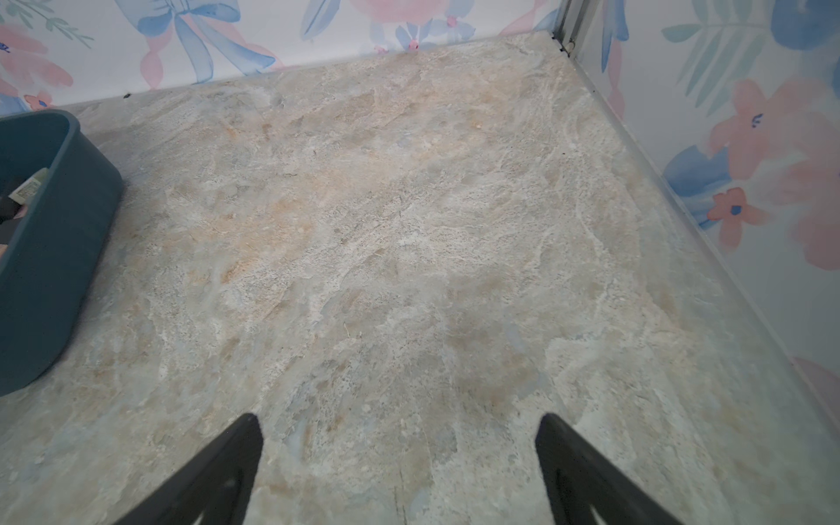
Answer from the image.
Query: Is the dark teal plastic tub at pixel (65,230) at a distance of less than 0.6 m from the tips of the gripper fingers?
Result: yes
